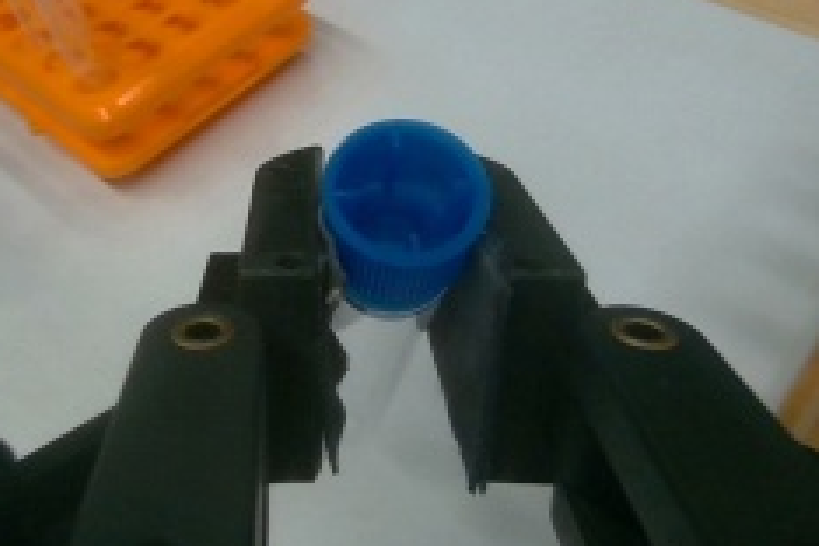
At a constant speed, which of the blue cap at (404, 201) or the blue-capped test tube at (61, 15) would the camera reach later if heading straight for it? the blue-capped test tube
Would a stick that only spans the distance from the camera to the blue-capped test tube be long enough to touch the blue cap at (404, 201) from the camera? yes
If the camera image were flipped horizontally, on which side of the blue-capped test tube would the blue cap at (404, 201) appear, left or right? left
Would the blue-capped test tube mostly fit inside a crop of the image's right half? no
